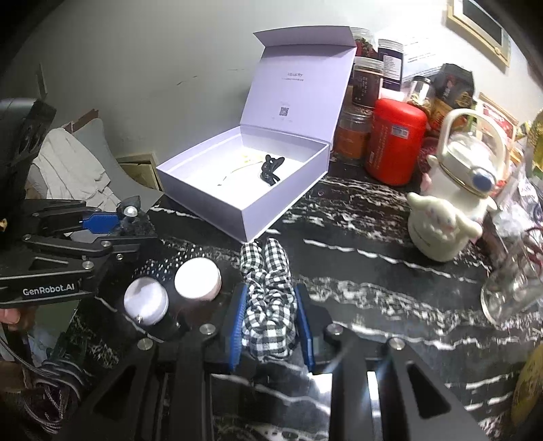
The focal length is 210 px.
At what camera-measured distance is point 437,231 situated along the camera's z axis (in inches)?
6.93

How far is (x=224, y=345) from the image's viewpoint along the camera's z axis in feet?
0.223

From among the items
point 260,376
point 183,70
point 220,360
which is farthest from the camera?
point 183,70

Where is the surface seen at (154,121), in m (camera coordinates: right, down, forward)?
(-0.464, -0.459, 0.661)

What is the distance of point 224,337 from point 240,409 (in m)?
0.131

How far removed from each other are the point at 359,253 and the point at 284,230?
103 mm

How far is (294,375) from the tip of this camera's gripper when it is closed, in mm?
96

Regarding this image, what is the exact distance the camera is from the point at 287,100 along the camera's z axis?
355 mm

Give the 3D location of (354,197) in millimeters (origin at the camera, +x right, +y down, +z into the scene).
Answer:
(140, -61, 321)

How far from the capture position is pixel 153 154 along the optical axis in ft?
2.584

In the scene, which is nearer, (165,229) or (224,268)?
(224,268)

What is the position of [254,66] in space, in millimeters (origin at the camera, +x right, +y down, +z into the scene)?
(-42, -468, 442)

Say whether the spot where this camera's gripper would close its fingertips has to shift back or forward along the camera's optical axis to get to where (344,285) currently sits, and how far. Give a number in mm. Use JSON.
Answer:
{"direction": "forward", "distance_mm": 88}

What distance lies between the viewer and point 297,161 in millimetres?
400

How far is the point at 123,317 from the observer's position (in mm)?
196

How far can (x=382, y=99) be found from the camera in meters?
0.274

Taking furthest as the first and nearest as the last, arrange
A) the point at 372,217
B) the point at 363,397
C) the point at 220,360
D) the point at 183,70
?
the point at 183,70 → the point at 372,217 → the point at 220,360 → the point at 363,397

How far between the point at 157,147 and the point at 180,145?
135 millimetres

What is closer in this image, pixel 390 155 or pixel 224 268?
pixel 224 268

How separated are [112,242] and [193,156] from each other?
316mm

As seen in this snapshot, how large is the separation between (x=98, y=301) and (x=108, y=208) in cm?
69.3

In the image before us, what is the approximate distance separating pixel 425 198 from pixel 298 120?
27.3 cm

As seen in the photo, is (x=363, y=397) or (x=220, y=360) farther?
(x=220, y=360)

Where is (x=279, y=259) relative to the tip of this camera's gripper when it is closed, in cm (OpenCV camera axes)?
(0.6, -2.0, 1.2)

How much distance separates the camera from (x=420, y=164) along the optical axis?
298mm

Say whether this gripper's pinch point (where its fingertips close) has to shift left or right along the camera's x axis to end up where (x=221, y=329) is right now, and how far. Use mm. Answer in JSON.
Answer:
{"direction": "left", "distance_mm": 20}

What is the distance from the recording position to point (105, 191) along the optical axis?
2.222 ft
